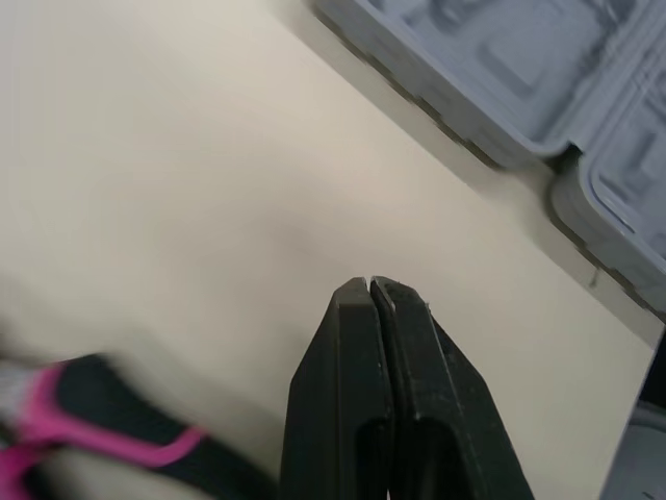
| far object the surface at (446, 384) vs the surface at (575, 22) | surface at (575, 22) |
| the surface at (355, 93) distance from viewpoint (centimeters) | 16 |
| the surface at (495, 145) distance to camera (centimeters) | 15 |
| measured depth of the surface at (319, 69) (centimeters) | 16 |
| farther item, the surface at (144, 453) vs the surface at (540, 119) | surface at (540, 119) |
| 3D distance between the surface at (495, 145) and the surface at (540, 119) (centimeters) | 4 |
